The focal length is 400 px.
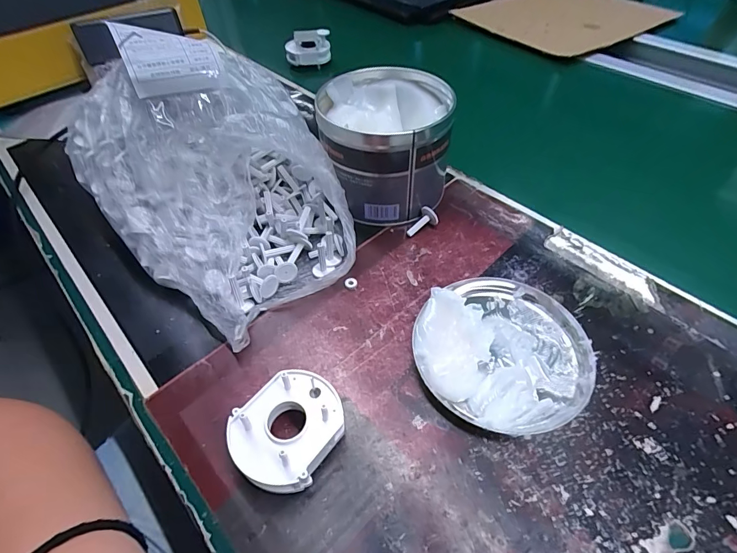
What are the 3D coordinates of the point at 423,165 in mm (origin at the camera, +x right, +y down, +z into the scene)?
(50, -99, 359)

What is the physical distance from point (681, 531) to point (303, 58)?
2.309 feet

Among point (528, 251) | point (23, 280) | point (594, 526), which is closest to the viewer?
point (594, 526)

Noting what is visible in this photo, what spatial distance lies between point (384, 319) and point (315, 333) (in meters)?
0.058

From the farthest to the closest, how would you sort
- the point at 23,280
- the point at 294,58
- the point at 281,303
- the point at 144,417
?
the point at 23,280, the point at 294,58, the point at 281,303, the point at 144,417

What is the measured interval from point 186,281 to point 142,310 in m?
0.055

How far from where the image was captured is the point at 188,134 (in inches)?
13.61

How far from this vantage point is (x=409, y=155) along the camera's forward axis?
343 mm

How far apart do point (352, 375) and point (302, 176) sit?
0.210 m

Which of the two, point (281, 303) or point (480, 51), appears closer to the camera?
point (281, 303)

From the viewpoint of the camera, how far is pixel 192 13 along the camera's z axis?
2.113ft

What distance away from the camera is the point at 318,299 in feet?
1.139

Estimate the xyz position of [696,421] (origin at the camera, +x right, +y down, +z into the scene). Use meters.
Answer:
(0.223, 0.099, 0.272)

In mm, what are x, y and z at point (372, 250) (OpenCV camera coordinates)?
(4, -24, 382)

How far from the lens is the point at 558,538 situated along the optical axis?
23.1cm

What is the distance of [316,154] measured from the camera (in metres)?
0.340

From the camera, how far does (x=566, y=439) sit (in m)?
0.266

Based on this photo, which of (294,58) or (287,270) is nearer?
(287,270)

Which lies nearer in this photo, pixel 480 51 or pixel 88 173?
pixel 88 173

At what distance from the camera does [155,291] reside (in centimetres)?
35.7

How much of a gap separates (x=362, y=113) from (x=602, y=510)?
0.376 m

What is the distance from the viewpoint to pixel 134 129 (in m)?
0.340

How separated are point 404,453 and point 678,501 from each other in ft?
0.545
